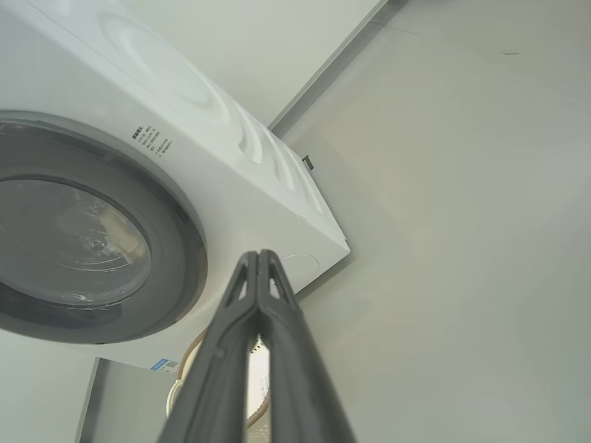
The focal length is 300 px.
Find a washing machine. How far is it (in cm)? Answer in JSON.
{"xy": [82, 182], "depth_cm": 40.2}
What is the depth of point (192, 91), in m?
0.527
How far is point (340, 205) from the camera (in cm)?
72.6
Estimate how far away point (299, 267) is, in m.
0.591
